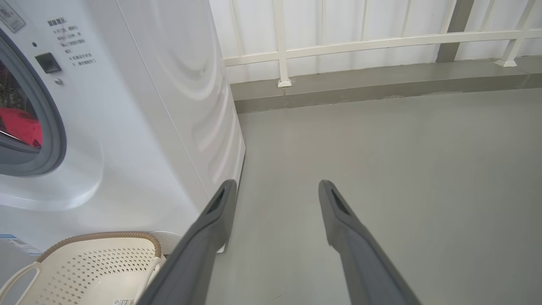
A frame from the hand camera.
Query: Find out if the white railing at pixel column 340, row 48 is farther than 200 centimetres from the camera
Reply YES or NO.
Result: NO.
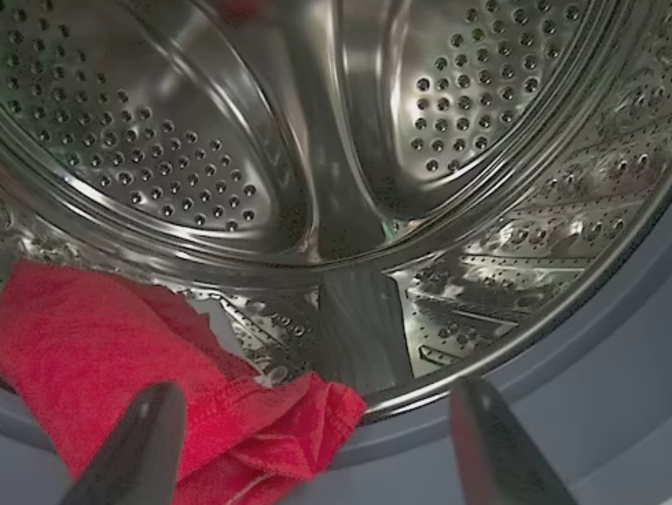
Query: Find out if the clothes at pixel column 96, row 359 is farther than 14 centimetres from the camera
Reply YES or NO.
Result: YES.
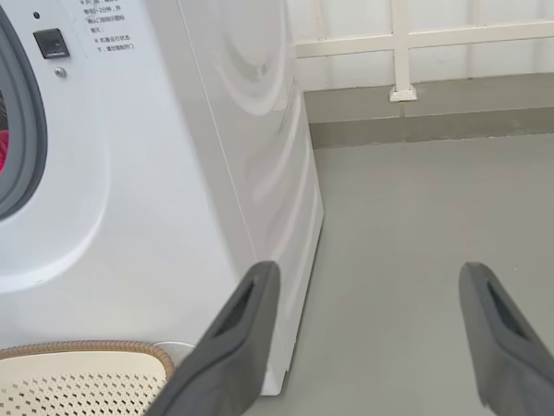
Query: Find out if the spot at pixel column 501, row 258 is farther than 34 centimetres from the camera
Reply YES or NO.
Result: YES.
